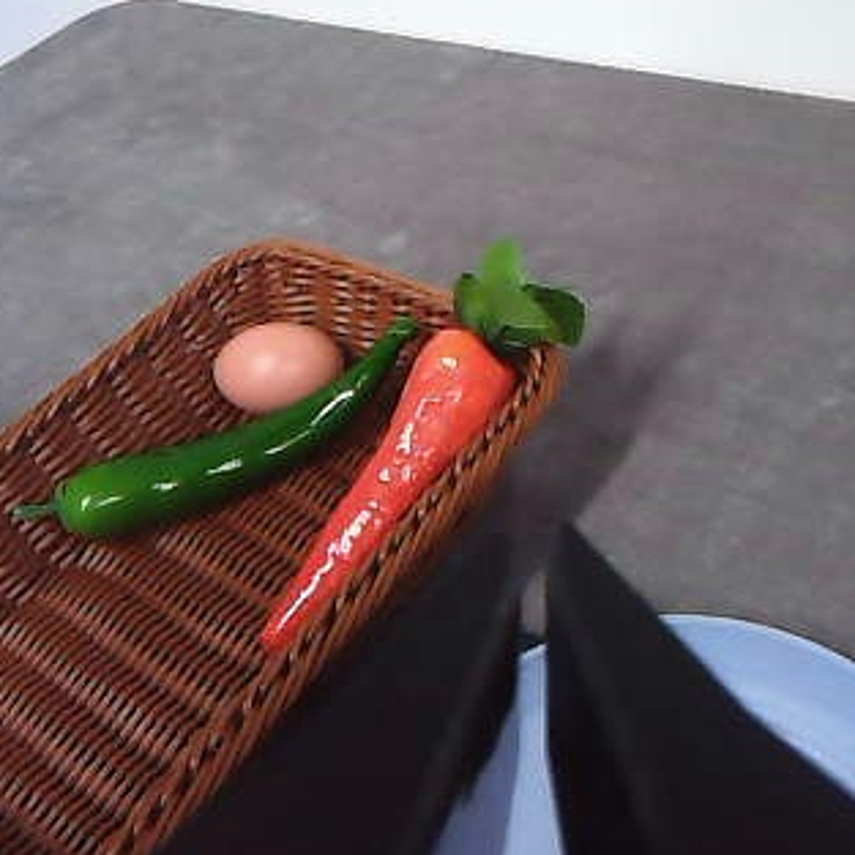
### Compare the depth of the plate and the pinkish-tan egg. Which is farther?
the pinkish-tan egg

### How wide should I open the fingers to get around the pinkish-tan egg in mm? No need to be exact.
~51mm

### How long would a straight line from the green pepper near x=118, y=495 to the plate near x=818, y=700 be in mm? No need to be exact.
~277mm

